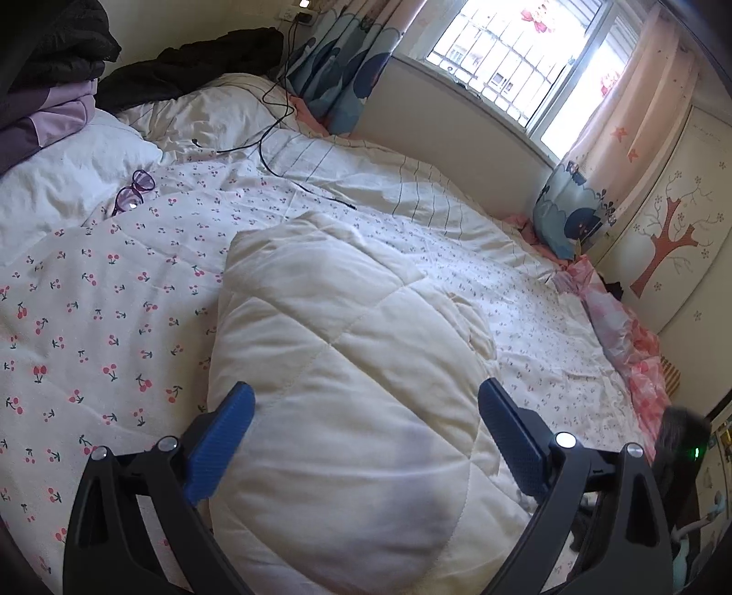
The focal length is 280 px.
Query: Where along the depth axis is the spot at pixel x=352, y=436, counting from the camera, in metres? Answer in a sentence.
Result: Along the camera's viewing axis, the spot at pixel x=352, y=436 is 0.110 metres out.
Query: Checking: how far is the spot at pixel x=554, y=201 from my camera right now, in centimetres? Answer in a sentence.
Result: The z-distance from the camera to the spot at pixel x=554, y=201 is 100.9 centimetres.
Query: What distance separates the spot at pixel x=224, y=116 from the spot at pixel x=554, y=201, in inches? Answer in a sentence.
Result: The estimated distance from the spot at pixel x=554, y=201 to the spot at pixel x=224, y=116 is 51.2 inches.
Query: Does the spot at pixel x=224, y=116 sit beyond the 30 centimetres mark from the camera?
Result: yes
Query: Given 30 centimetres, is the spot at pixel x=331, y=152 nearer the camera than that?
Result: no
